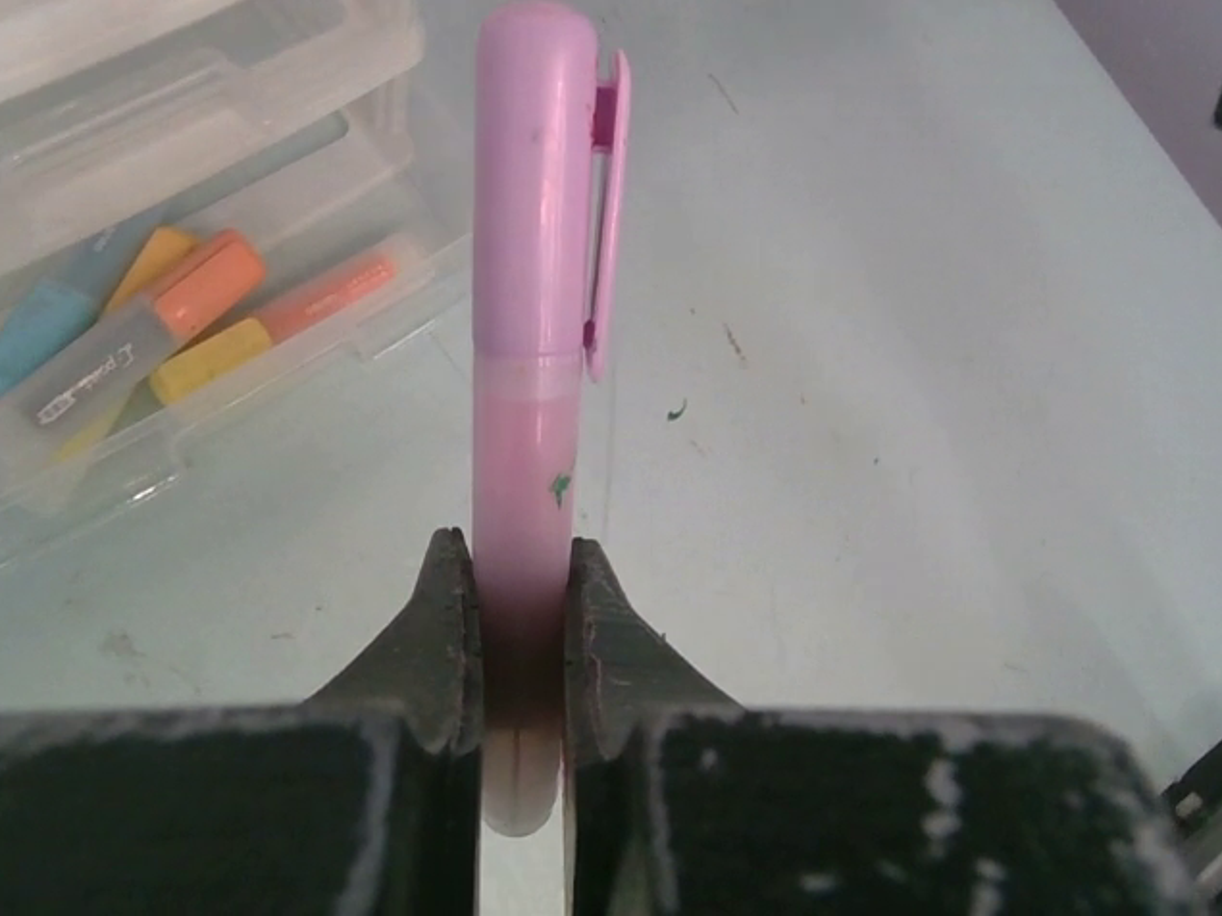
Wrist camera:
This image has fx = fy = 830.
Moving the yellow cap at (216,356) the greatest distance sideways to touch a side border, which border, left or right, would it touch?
right
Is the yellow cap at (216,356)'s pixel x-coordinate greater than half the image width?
no
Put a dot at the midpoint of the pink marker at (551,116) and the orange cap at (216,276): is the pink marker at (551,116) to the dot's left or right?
right
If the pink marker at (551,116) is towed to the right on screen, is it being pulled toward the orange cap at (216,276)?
no
